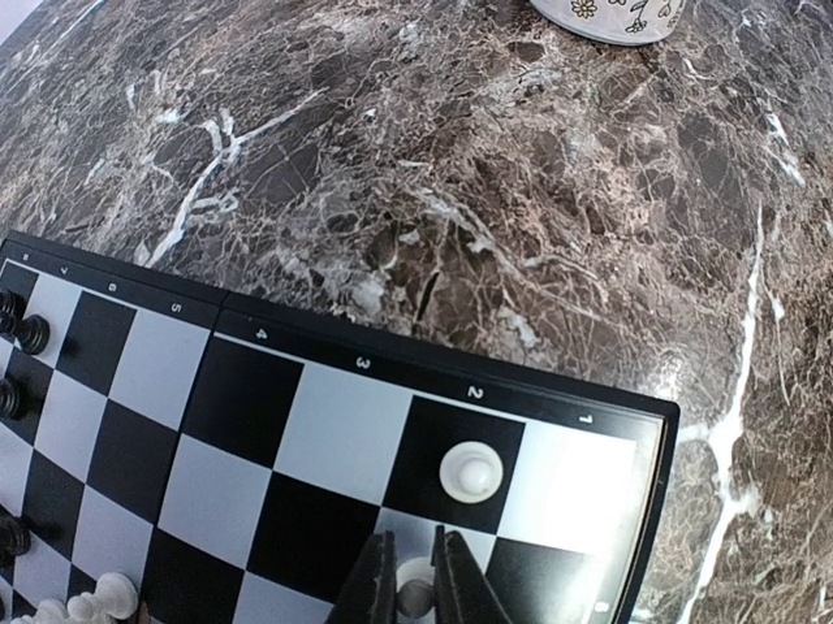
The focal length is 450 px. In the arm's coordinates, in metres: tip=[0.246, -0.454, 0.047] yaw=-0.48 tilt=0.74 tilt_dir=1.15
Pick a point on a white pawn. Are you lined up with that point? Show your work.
White pawn: pixel (113, 598)
Spot straight below the gripper: (421, 528)
Gap right in the picture ≈ -0.096 m
Gap up in the picture ≈ -0.031 m
Picture right, in the arm's axes = (cos(yaw), sin(yaw)) = (cos(-0.48), sin(-0.48)) = (0.887, -0.462)
Picture up, in the arm's axes = (-sin(yaw), cos(yaw)) = (0.462, 0.887)
Move = gap right × picture right + gap up × picture up = -0.096 × (0.887, -0.462) + (-0.031) × (0.462, 0.887) = (-0.099, 0.017) m
New position = tip + move = (0.246, -0.454) + (-0.099, 0.017) = (0.147, -0.437) m
Distance to move = √((-0.099)² + 0.017²) = 0.100 m
Lined up (within 0.02 m)? 0.100 ≥ 0.02, so no
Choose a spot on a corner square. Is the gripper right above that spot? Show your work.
Corner square: pixel (437, 428)
Spot straight below the gripper: (421, 528)
Gap right in the picture ≈ 0.006 m
Gap up in the picture ≈ 0.030 m
Picture right, in the arm's axes = (cos(yaw), sin(yaw)) = (cos(-0.48), sin(-0.48)) = (0.887, -0.462)
Picture up, in the arm's axes = (-sin(yaw), cos(yaw)) = (0.462, 0.887)
Move = gap right × picture right + gap up × picture up = 0.006 × (0.887, -0.462) + 0.030 × (0.462, 0.887) = (0.019, 0.024) m
New position = tip + move = (0.246, -0.454) + (0.019, 0.024) = (0.265, -0.430) m
Distance to move = √(0.019² + 0.024²) = 0.031 m
Lined up (within 0.02 m)? 0.031 ≥ 0.02, so no
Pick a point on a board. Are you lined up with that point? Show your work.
Board: pixel (212, 445)
Spot straight below the gripper: (421, 528)
Gap right in the picture ≈ -0.059 m
Gap up in the picture ≈ 0.023 m
Picture right, in the arm's axes = (cos(yaw), sin(yaw)) = (cos(-0.48), sin(-0.48)) = (0.887, -0.462)
Picture up, in the arm's axes = (-sin(yaw), cos(yaw)) = (0.462, 0.887)
Move = gap right × picture right + gap up × picture up = -0.059 × (0.887, -0.462) + 0.023 × (0.462, 0.887) = (-0.042, 0.048) m
New position = tip + move = (0.246, -0.454) + (-0.042, 0.048) = (0.204, -0.406) m
Distance to move = √((-0.042)² + 0.048²) = 0.064 m
Lined up (within 0.02 m)? 0.064 ≥ 0.02, so no
